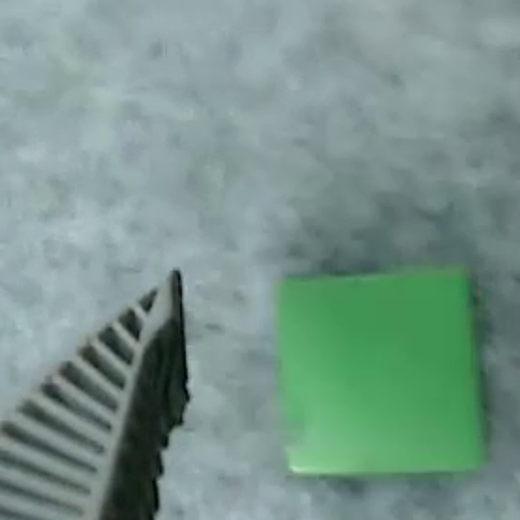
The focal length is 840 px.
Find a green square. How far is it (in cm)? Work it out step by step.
Pixel: (380, 368)
Edge pixels: (278, 375), (482, 368)
Size in the image = sqrt((482 - 278)^2 + (375 - 368)^2) = 204 px
True size: about 3.6 cm
Distance from the camera = focal length * true size / size in the image = 840 * 3.6 / 204 = 14.8 cm
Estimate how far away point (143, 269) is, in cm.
16.9
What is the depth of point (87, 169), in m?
0.174
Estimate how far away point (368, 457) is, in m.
0.151
